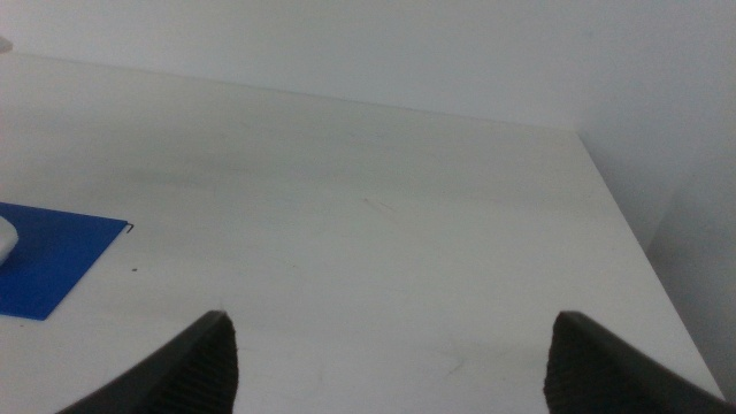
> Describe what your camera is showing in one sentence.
A mostly bare white surface stretches out to pale walls, with part of a blue mat holding a white object at the left edge and two dark gripper fingers at the bottom.
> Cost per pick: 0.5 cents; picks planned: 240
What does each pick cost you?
Each pick costs 0.5 cents.
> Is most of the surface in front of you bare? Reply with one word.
Yes
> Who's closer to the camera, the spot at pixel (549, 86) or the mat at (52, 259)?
mat at (52, 259)
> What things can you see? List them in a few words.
White surface, blue mat, pale object, two dark gripper fingers, pale walls
